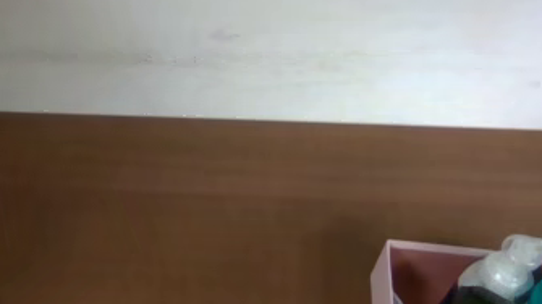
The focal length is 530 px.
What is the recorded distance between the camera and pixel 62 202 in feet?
2.440

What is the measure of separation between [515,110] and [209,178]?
0.485 m

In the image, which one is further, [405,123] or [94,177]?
[405,123]

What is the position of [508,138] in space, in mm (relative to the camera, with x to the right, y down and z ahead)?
(371, -23, 876)

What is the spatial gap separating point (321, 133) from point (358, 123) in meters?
0.066

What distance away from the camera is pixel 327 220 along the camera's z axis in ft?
2.474

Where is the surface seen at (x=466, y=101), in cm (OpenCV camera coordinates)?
(29.6, -7.9, 84.3)

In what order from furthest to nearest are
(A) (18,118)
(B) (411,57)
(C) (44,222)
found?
1. (A) (18,118)
2. (B) (411,57)
3. (C) (44,222)

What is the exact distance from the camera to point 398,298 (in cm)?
68.4

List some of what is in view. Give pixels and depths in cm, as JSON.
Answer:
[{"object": "pale wall", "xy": [237, 2], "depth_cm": 69.2}]

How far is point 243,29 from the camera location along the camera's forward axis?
0.729m

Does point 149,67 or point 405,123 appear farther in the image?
point 405,123

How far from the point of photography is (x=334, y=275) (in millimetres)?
702

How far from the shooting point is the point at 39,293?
0.654 meters

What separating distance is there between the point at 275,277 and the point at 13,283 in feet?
1.130

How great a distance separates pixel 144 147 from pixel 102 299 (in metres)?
0.254

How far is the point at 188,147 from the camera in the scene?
0.823m

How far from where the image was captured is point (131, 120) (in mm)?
855
